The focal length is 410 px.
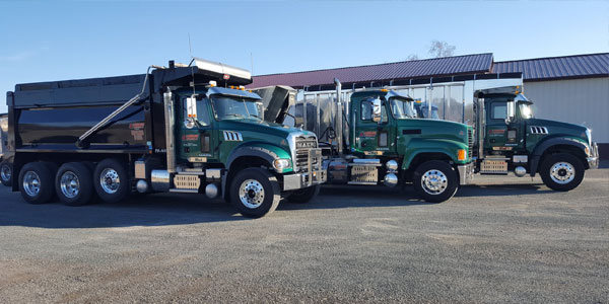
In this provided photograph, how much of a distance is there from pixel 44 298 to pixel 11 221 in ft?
16.6

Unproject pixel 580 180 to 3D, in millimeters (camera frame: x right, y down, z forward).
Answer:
(7352, 772, 10844)

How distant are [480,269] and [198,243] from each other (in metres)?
3.94

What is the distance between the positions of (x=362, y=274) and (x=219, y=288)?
162 cm

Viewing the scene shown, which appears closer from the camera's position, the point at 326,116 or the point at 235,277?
the point at 235,277

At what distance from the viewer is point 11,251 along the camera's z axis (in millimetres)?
5906

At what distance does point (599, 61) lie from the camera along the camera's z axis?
2273 cm

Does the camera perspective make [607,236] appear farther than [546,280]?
Yes

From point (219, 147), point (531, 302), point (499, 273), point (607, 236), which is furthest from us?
point (219, 147)

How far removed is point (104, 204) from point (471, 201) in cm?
897

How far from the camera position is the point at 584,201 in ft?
30.9

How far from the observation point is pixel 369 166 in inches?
401

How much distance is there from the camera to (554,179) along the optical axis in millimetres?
11109

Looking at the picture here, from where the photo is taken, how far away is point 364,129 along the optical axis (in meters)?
10.4

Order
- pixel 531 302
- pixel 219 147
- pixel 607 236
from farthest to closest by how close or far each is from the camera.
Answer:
pixel 219 147
pixel 607 236
pixel 531 302

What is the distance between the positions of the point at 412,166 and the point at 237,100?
461cm

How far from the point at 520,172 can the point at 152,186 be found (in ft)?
32.1

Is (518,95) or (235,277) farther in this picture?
(518,95)

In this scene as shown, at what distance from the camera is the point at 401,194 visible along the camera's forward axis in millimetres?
11227

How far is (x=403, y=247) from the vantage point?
5.73 meters

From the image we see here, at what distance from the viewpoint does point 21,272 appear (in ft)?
16.4

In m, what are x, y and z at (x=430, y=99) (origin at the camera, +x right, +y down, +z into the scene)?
(3.64, -1.51, 11.72)
